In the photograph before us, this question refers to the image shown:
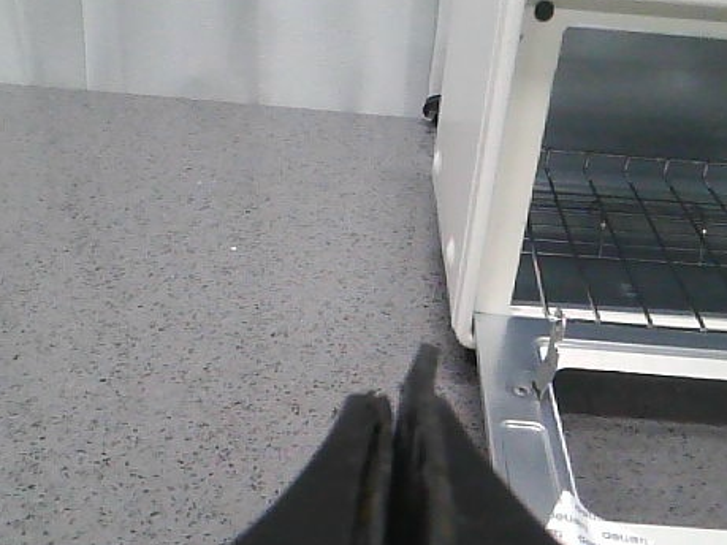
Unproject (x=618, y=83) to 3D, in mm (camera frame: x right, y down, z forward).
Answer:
(177, -132, 533)

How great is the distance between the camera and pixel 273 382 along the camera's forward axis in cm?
39.7

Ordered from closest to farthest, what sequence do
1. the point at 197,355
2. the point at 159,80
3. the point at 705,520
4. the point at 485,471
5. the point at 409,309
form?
1. the point at 485,471
2. the point at 705,520
3. the point at 197,355
4. the point at 409,309
5. the point at 159,80

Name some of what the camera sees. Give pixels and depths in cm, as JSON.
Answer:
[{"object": "white curtain", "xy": [214, 8], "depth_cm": 69.8}]

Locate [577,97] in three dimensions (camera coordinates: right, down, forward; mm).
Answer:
(150, -122, 538)

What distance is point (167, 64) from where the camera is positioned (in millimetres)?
724

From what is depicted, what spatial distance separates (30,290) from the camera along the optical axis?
0.455 metres

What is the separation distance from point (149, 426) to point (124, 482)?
34mm

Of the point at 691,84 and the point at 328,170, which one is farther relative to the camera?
the point at 328,170

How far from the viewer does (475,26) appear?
1.241 feet

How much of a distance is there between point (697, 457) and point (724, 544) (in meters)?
0.091

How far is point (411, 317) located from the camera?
0.453 metres

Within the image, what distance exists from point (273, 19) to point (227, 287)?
0.331m

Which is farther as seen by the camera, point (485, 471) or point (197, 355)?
point (197, 355)

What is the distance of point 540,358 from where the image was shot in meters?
0.357

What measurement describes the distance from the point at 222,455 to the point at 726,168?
16.15 inches

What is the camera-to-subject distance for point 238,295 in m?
0.463

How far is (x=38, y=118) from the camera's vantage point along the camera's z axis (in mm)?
677
